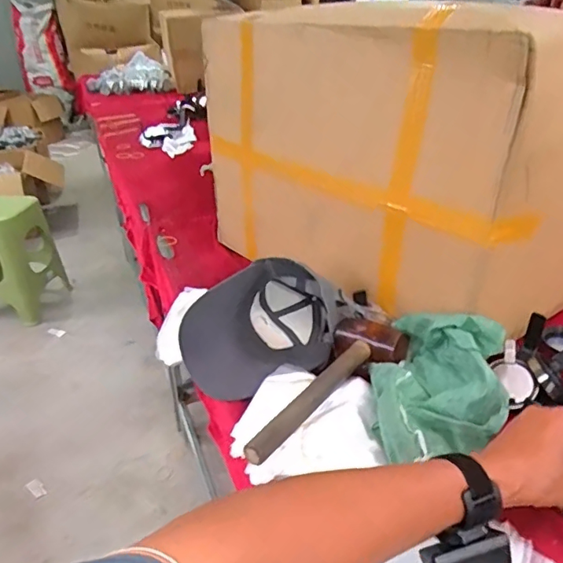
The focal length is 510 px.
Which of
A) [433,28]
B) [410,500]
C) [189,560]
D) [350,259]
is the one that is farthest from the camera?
[350,259]

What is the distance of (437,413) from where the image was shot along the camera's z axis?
57.8 cm

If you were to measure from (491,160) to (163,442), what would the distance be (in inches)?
47.84

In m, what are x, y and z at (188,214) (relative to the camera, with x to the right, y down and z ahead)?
(-0.244, -0.176, 1.336)

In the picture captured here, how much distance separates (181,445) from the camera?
148.2cm

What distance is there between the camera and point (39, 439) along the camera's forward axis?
156.6 centimetres

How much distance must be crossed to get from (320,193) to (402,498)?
1.769 ft

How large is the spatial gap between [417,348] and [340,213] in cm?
24.3

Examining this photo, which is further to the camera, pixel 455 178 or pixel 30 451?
pixel 30 451

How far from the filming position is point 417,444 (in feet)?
1.722

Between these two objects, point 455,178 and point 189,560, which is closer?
point 189,560

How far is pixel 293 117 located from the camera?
790 mm

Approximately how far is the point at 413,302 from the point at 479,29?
35.3 cm

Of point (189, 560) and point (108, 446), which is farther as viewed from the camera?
point (108, 446)

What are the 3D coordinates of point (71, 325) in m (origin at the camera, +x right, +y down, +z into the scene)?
(-0.868, 0.181, 2.112)

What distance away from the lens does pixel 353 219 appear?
0.787 metres

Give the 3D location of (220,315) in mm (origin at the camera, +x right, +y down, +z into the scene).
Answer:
(-88, 50, 739)

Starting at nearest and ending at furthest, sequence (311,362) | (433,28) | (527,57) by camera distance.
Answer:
(527,57) → (433,28) → (311,362)

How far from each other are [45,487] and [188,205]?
34.01 inches

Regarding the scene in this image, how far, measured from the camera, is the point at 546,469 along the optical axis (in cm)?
42.7

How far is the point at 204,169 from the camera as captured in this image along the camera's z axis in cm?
134.0

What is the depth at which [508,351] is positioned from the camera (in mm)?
704

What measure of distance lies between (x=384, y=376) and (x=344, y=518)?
0.898 ft
